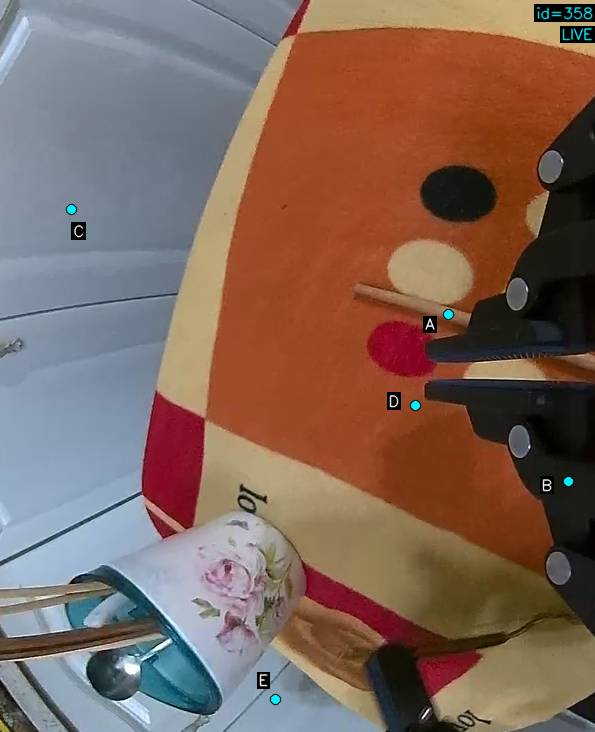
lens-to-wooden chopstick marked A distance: 0.176 metres
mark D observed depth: 0.196 metres
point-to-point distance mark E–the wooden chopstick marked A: 0.661 metres
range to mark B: 0.059 metres
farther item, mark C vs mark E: mark E
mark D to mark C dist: 0.463 metres
